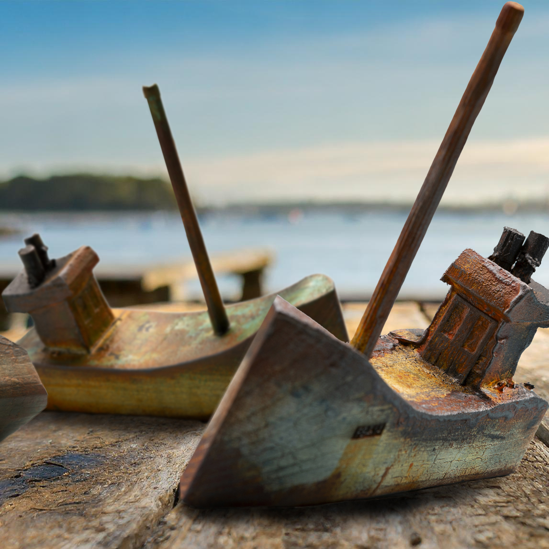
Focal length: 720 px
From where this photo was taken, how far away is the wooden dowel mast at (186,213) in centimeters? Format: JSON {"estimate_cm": 28.5}
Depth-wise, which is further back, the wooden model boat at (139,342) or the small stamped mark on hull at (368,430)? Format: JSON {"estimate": "wooden model boat"}
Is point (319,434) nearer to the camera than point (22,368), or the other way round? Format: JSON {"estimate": "point (319,434)"}
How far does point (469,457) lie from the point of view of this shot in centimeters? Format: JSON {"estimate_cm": 22.6}
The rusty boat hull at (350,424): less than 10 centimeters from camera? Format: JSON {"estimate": false}
